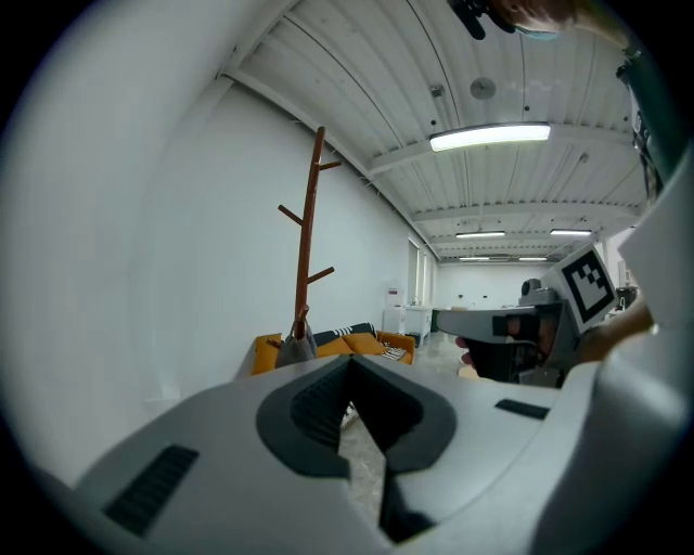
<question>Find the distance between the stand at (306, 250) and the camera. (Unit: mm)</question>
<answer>466 mm.</answer>
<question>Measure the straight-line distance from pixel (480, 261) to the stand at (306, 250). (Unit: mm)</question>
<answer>5735 mm.</answer>
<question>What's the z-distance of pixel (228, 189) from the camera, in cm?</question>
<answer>87.0 cm.</answer>
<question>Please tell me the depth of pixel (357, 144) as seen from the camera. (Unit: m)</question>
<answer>1.590 m.</answer>
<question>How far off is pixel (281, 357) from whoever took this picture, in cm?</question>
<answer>39.3 cm.</answer>
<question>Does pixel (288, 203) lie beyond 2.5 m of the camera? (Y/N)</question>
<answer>N.</answer>
